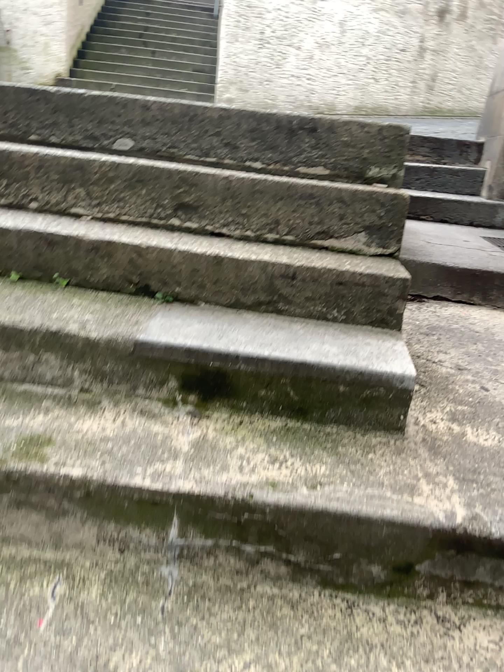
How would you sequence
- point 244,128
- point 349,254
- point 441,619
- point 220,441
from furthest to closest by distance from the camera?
1. point 244,128
2. point 349,254
3. point 220,441
4. point 441,619

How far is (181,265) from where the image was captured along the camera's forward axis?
1.43 m

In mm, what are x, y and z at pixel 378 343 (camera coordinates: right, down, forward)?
(294, 35, 1290)

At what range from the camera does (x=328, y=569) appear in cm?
102

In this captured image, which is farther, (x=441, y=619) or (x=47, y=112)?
(x=47, y=112)

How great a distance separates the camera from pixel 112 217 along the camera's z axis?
1681 millimetres

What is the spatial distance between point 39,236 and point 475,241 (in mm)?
2071

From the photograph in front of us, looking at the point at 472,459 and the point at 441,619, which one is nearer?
the point at 441,619

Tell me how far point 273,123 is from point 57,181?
70cm

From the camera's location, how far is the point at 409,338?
1.87 meters

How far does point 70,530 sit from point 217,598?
299 mm

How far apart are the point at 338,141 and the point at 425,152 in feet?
7.77

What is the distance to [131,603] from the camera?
3.13 feet

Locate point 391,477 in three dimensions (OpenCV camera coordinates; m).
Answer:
(0.27, 0.29, 1.07)

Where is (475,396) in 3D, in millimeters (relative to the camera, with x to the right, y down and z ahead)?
(584, 177, 1454)

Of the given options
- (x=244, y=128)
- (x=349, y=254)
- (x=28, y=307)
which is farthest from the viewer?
(x=244, y=128)

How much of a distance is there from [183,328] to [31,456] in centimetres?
43

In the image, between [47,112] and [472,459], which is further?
[47,112]

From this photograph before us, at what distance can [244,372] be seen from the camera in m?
1.21

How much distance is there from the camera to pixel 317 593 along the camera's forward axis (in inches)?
39.6

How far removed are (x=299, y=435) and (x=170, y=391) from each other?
299 millimetres

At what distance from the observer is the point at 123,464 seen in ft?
3.38

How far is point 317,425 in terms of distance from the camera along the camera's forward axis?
1218mm
